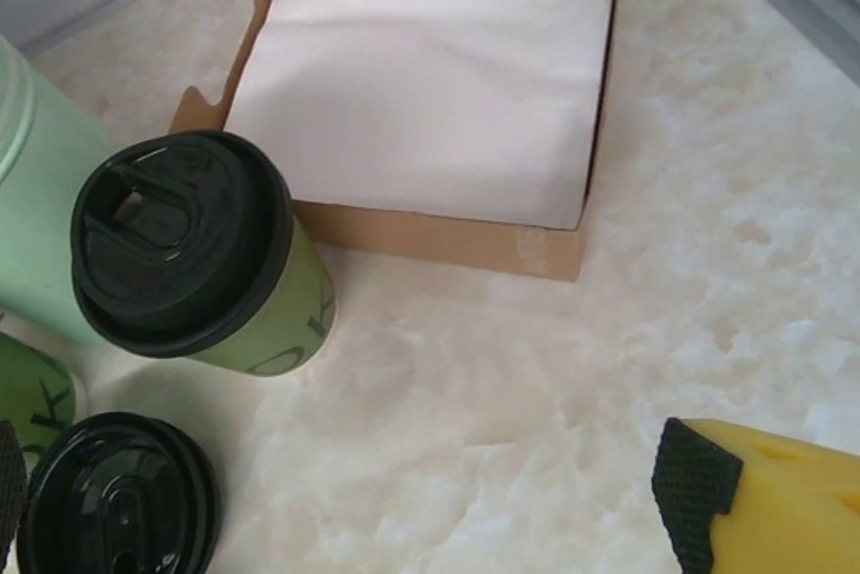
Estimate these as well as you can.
Which direction in the picture, right or left, would the black lid seen at (120, 519) travel if it were pushed directly toward the gripper?
right
Camera's-eye view: which sideways move, right or left, would carry the gripper clear of the cup seen at (197, 266)?
right
